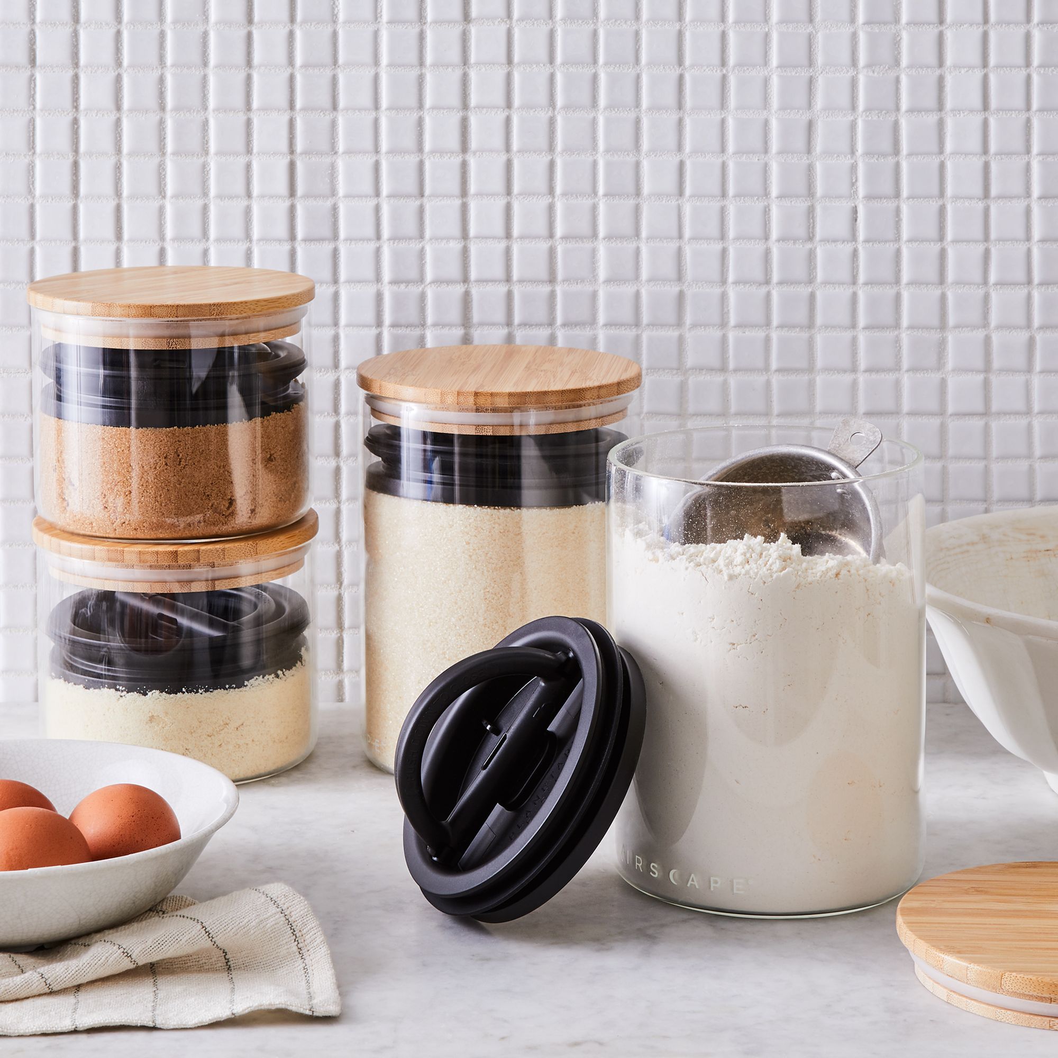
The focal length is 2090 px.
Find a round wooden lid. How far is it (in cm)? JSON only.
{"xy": [171, 292], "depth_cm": 91.9}
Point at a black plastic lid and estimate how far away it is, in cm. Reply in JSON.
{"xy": [517, 767], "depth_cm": 79.9}
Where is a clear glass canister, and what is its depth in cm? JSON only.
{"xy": [772, 673], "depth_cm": 78.3}
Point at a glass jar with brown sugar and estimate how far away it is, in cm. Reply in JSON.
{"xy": [170, 401], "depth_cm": 89.8}
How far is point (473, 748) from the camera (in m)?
0.819
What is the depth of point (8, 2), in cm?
100.9
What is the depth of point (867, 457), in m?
0.838
